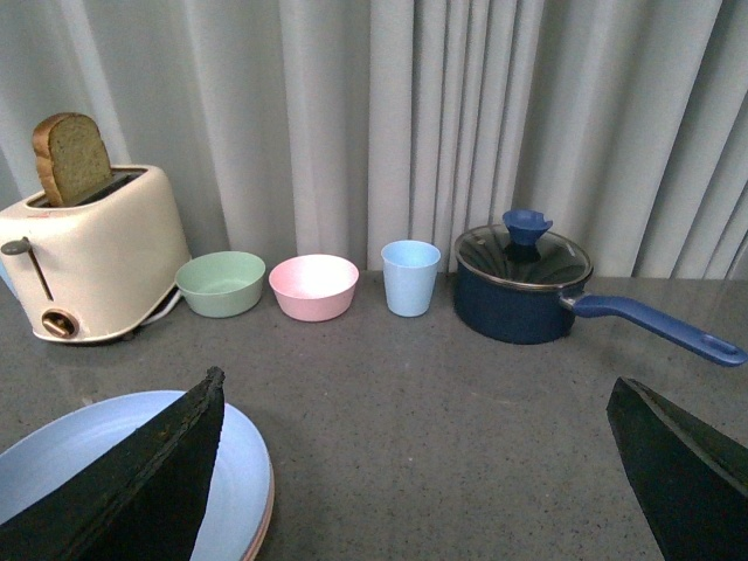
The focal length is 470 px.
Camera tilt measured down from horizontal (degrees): 29
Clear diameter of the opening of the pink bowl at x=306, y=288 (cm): 11.1
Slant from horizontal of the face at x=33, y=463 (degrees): 52
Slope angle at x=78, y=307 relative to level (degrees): 89
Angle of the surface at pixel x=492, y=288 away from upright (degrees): 8
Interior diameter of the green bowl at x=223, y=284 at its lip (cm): 11.5
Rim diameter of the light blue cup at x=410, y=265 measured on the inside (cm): 6.7
